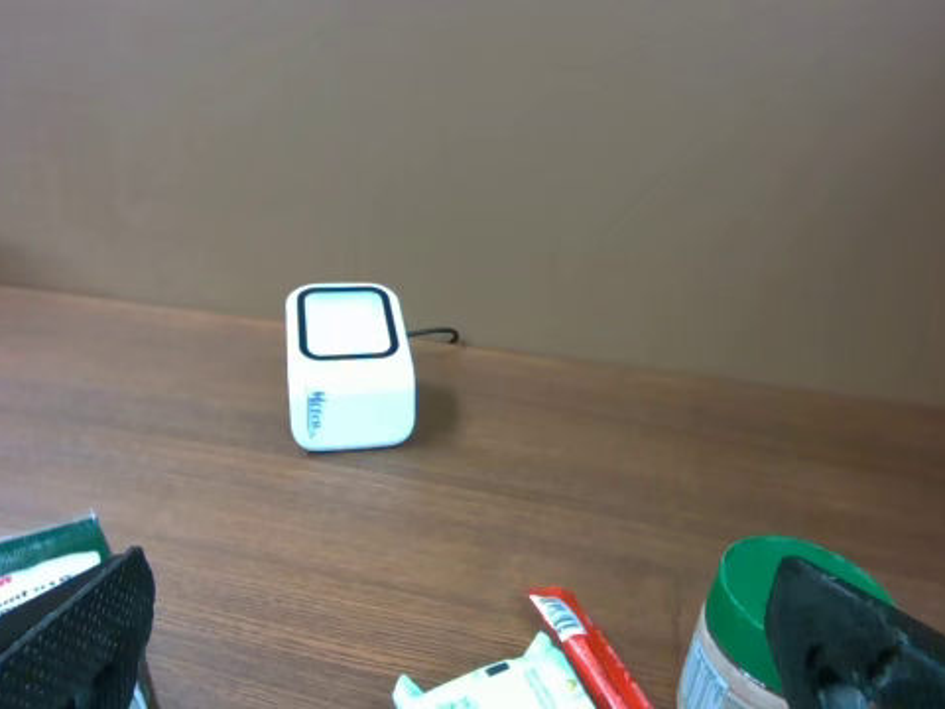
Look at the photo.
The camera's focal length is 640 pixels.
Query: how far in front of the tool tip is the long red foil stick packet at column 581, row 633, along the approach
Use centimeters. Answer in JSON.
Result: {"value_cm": 14.5}
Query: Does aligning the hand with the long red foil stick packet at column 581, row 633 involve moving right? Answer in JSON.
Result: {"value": true}
